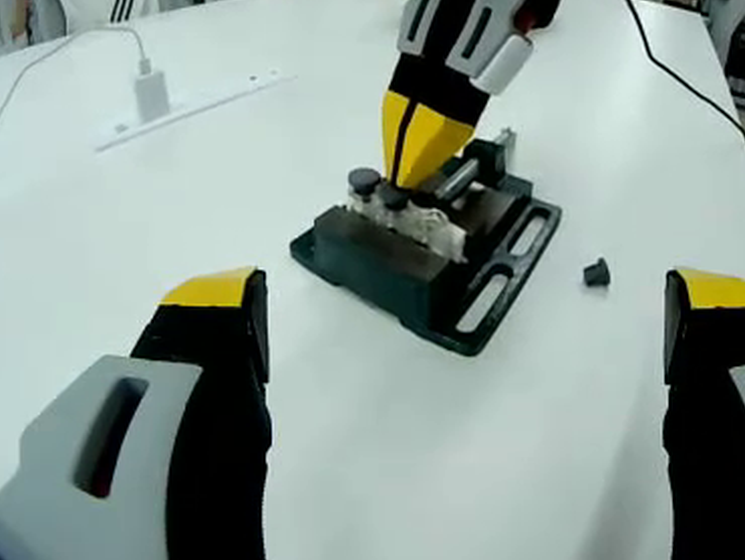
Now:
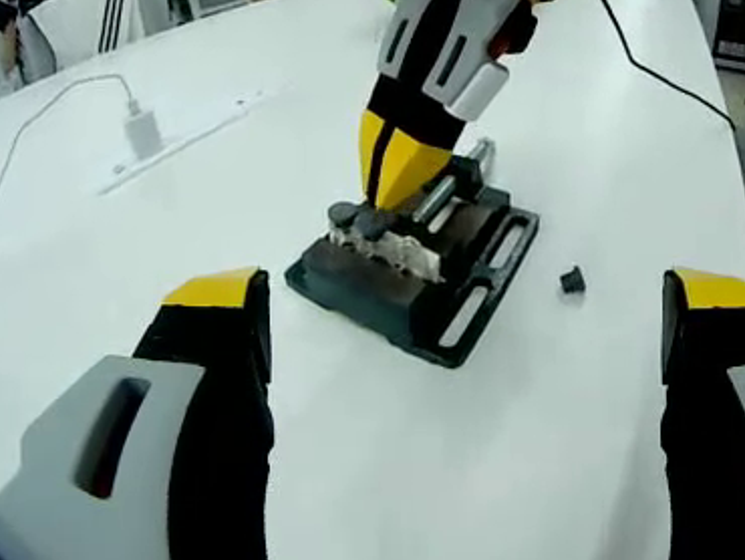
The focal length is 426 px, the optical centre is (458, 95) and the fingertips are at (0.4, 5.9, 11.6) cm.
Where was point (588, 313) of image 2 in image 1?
[610, 308]
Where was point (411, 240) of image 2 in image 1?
[437, 213]
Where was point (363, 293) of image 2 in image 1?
[378, 268]
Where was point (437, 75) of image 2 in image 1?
[462, 48]
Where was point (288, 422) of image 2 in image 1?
[285, 402]
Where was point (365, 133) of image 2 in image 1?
[387, 113]
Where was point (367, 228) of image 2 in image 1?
[389, 196]
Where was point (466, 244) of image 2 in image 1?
[488, 228]
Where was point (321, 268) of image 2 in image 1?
[334, 238]
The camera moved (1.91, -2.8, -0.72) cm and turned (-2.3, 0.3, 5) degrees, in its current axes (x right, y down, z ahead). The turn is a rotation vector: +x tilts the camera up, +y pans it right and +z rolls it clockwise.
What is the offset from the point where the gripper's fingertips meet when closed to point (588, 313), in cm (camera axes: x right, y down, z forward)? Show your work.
Match in image 1: (610, 308)
Lens distortion: too large to triangulate
Depth by eye ≈ 24.2 cm
Right of the camera ≈ 8.4 cm
Down from the camera ≈ 14.2 cm
Offset = (right, down, depth) - fingertips = (8.4, 14.2, 24.2) - (0.4, 5.9, 11.6) = (8.0, 8.3, 12.6) cm
Between the fingers? no
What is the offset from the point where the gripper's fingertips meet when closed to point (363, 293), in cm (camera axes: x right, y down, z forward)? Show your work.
Match in image 1: (378, 268)
Lens distortion: too large to triangulate
Depth by eye ≈ 21.5 cm
Right of the camera ≈ -5.3 cm
Down from the camera ≈ 11.0 cm
Offset = (right, down, depth) - fingertips = (-5.3, 11.0, 21.5) - (0.4, 5.9, 11.6) = (-5.7, 5.1, 9.9) cm
Between the fingers? no
